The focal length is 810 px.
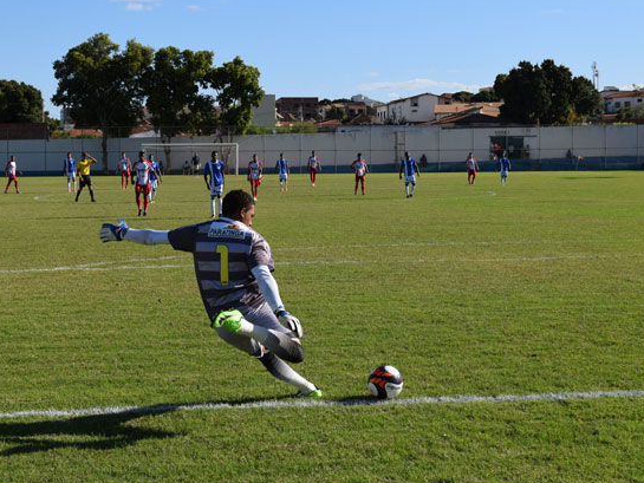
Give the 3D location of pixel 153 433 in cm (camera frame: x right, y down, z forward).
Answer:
(-108, 124, 519)

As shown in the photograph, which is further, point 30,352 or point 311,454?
point 30,352

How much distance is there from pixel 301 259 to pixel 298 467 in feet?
29.1

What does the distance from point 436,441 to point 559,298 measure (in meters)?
5.25

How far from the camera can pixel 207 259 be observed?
5.72 metres

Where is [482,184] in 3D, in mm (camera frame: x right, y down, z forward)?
(8382, -2960, 42618)

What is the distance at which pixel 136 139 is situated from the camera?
70809mm

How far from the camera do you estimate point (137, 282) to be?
11.1 metres

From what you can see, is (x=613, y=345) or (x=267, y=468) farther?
(x=613, y=345)

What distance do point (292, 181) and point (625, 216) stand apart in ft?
105

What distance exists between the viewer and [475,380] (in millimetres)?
6282

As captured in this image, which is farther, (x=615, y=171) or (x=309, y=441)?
(x=615, y=171)

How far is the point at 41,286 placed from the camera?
10845 millimetres

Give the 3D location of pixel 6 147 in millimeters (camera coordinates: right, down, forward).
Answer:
(-26964, -8080, 68875)

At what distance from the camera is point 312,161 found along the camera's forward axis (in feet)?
144

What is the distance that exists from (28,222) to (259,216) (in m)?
6.12

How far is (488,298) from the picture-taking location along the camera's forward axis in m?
9.83

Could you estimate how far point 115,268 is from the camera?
12469 millimetres

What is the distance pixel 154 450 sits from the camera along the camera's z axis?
4.90 m

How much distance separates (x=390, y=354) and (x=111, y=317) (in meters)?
3.37

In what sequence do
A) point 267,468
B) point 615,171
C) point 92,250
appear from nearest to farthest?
point 267,468, point 92,250, point 615,171

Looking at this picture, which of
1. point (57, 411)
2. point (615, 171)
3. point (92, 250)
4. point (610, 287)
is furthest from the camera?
point (615, 171)

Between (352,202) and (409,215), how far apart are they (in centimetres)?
614
